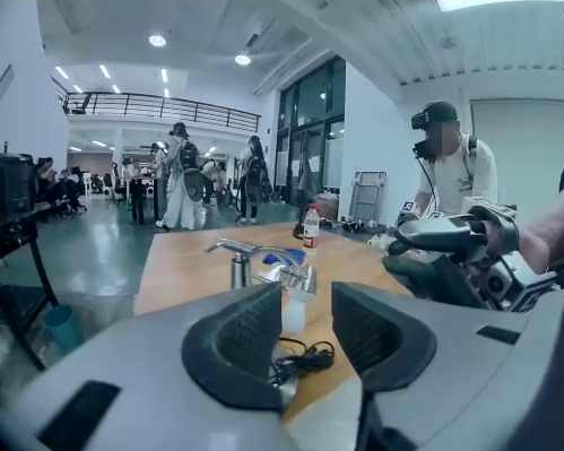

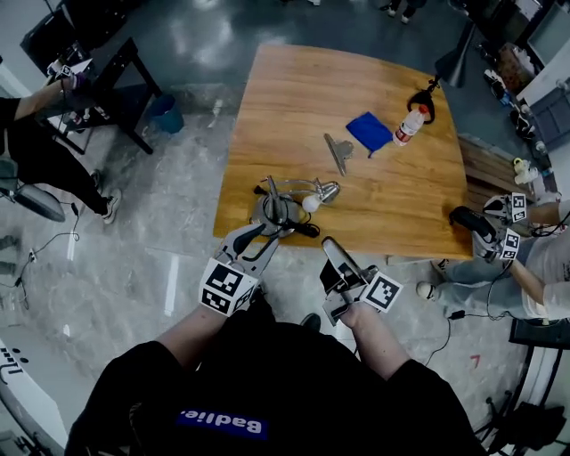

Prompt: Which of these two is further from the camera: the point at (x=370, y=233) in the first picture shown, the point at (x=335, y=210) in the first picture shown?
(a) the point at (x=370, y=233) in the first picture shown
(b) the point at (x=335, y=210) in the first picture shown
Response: b

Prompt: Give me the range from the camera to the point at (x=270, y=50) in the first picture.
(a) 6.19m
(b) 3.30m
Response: b

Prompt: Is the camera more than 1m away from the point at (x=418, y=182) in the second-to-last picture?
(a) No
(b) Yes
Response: b

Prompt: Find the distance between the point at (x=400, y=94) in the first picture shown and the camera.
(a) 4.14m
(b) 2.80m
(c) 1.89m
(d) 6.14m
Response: c

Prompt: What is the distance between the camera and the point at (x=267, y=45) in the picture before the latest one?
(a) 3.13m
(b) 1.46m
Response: a

